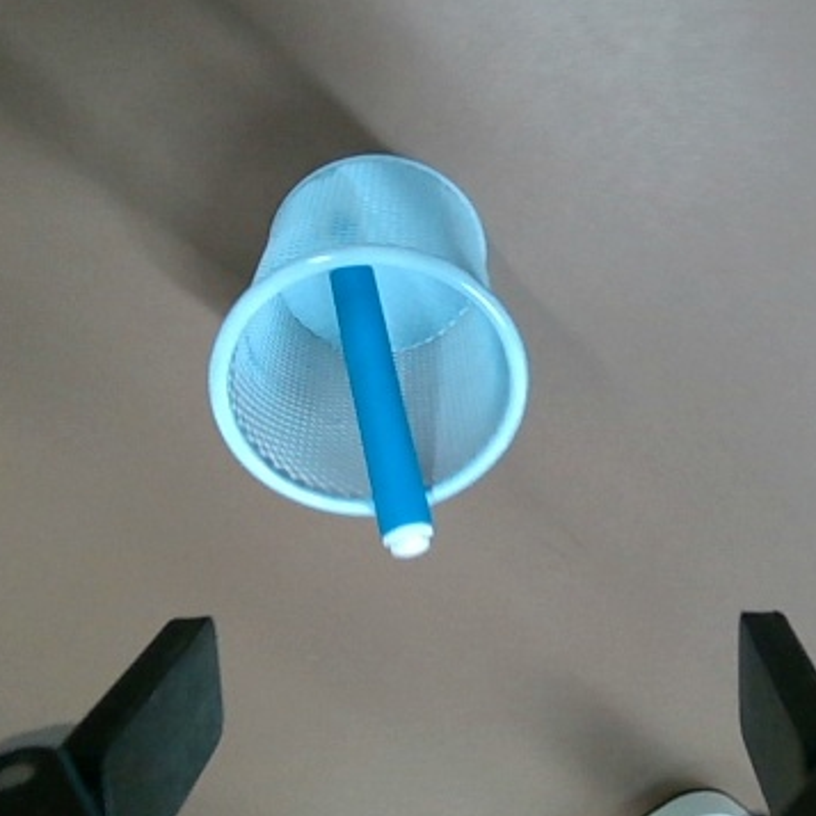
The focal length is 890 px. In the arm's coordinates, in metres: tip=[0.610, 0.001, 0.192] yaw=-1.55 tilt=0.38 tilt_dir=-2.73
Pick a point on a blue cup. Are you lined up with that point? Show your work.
Blue cup: pixel (465, 412)
Going straight down, the gripper lands at: (426, 244)
Gap right in the picture ≈ 0.007 m
Gap up in the picture ≈ -0.031 m
Picture right, in the arm's axes = (cos(yaw), sin(yaw)) = (cos(-1.55), sin(-1.55)) = (0.021, -1.000)
Picture up, in the arm's axes = (-sin(yaw), cos(yaw)) = (1.000, 0.021)
Move = gap right * picture right + gap up * picture up = 0.007 * (0.021, -1.000) + (-0.031) * (1.000, 0.021) = (-0.031, -0.008) m
New position = tip + move = (0.610, 0.001) + (-0.031, -0.008) = (0.579, -0.007) m
Distance to move = sqrt((-0.031)^2 + (-0.008)^2) = 0.032 m
Lined up (within 0.02 m)? 0.032 >= 0.02, so no
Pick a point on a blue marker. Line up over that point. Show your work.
Blue marker: pixel (378, 412)
Going straight down, the gripper lands at: (426, 244)
Gap right in the picture ≈ -0.019 m
Gap up in the picture ≈ -0.020 m
Picture right, in the arm's axes = (cos(yaw), sin(yaw)) = (cos(-1.55), sin(-1.55)) = (0.021, -1.000)
Picture up, in the arm's axes = (-sin(yaw), cos(yaw)) = (1.000, 0.021)
Move = gap right * picture right + gap up * picture up = -0.019 * (0.021, -1.000) + (-0.020) * (1.000, 0.021) = (-0.020, 0.019) m
New position = tip + move = (0.610, 0.001) + (-0.020, 0.019) = (0.590, 0.020) m
Distance to move = sqrt((-0.020)^2 + 0.019^2) = 0.028 m
Lined up already (within 0.02 m)? 0.028 >= 0.02, so no
